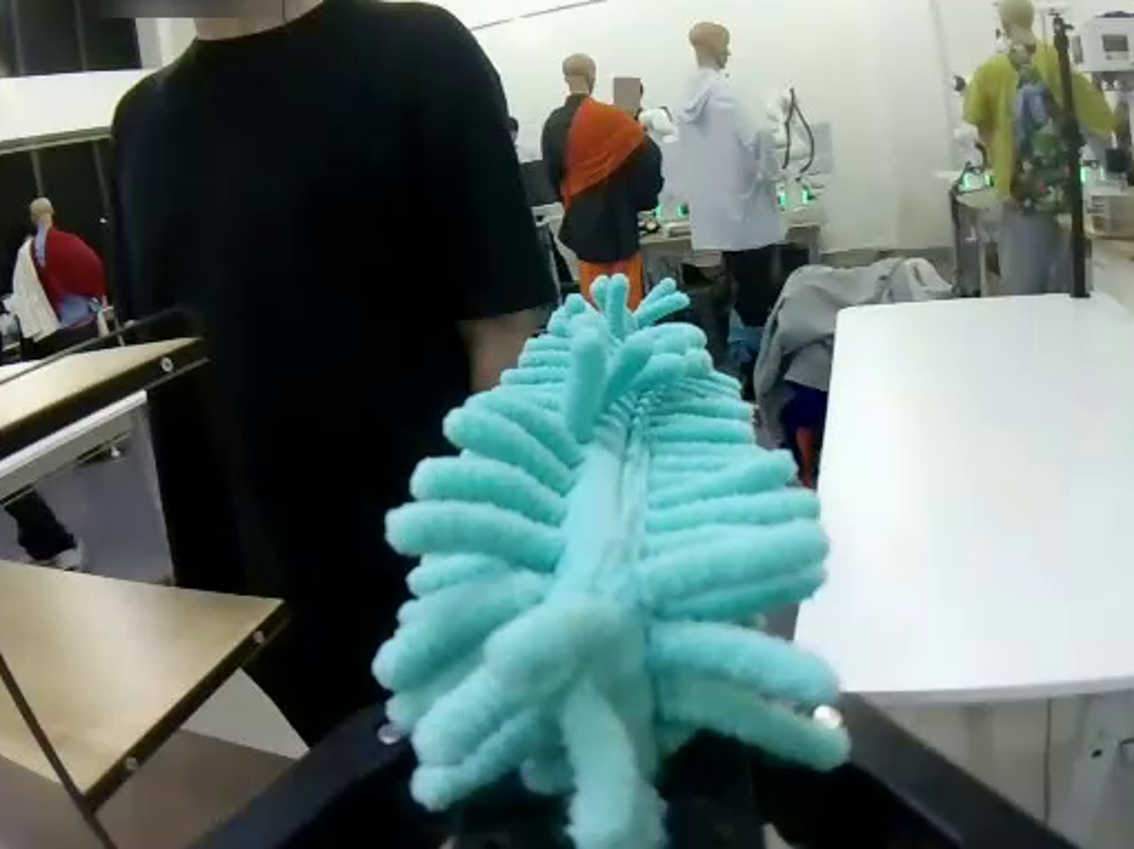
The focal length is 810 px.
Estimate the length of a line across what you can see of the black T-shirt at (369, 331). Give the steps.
Actual size ≈ 29.2 cm
Edge pixels: (210, 365), (552, 293)
Size in pixels = √((552 − 210)² + (365 − 293)²) = 349 px
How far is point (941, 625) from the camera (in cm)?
54.7
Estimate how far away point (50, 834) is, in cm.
49.3
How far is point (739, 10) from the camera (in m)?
4.678
